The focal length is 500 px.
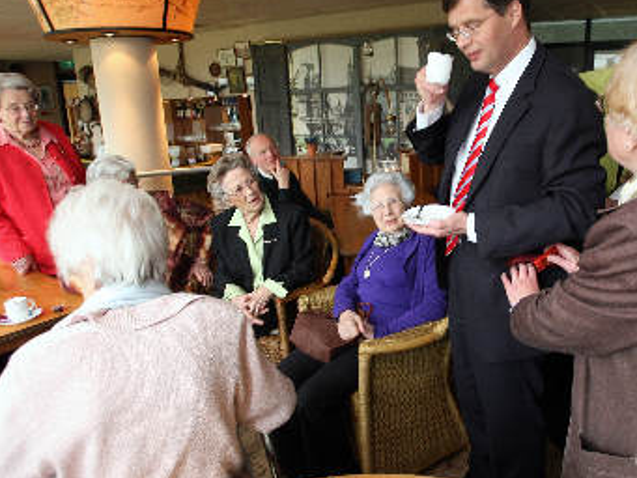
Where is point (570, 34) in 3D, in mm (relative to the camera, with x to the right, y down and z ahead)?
(4107, -3330, 7407)

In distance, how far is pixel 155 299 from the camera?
3.65ft

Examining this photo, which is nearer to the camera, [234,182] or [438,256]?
[438,256]

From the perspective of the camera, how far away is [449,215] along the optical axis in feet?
4.44

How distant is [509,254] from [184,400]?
2.83 ft

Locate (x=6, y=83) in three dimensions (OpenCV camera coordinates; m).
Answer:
(-1.54, -0.80, 2.74)

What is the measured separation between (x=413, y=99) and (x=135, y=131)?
3.80 m

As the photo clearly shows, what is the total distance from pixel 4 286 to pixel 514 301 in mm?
2457

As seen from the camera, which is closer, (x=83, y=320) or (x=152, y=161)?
(x=83, y=320)

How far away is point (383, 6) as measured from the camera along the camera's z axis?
626 centimetres

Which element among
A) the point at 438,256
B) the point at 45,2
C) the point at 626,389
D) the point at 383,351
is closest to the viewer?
the point at 626,389

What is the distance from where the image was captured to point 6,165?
9.17 ft

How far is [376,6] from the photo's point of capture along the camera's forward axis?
20.3 ft

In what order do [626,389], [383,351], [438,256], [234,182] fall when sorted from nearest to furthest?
[626,389]
[383,351]
[438,256]
[234,182]

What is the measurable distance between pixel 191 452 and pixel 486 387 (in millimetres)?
921

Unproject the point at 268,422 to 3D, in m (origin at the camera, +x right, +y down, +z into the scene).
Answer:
(-0.11, 0.43, 1.23)

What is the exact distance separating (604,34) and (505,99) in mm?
7521

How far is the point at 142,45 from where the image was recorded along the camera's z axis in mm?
4284

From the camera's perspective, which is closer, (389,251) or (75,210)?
(75,210)

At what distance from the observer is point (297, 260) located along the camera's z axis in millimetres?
2694

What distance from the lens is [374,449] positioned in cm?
195

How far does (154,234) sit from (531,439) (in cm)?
128

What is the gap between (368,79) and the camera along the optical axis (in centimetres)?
698
